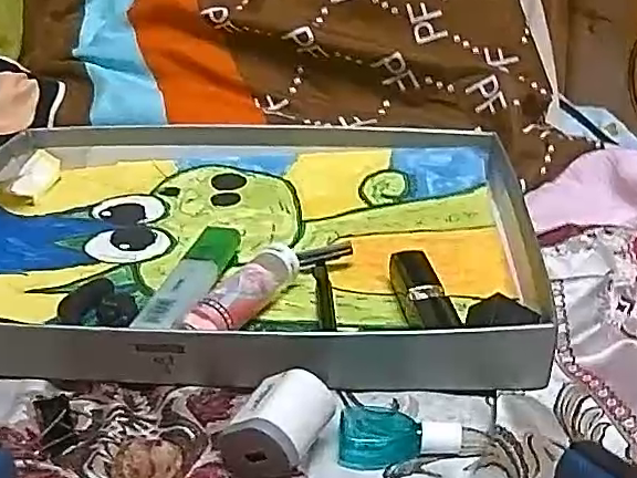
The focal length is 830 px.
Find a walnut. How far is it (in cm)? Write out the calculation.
Position in the image: (144, 467)
Opposite edges: (111, 474), (185, 474)
Span in pixels = 185 - 111 = 74 px
Physical span ≈ 3.1 cm
Depth = focal length * physical span / span in pixels = 830 * 3.1 / 74 = 34.8 cm
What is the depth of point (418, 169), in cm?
57.4
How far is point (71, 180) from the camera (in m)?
0.60
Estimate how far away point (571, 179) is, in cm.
57.5
